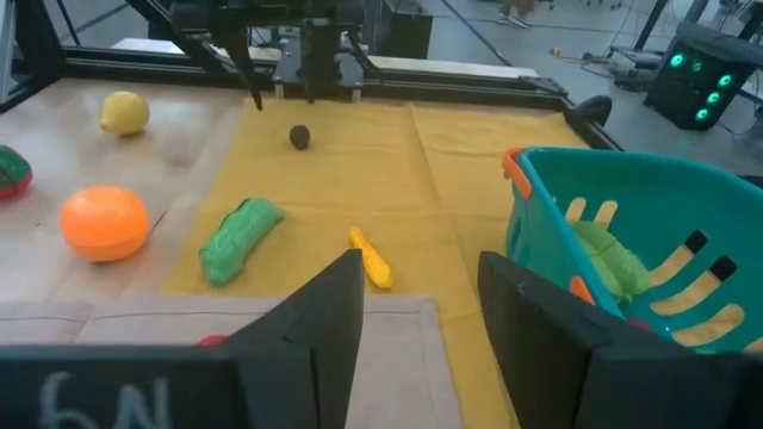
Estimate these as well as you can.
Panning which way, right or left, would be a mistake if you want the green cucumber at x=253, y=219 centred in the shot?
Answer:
right
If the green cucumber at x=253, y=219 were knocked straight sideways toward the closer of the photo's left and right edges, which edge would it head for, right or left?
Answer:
left
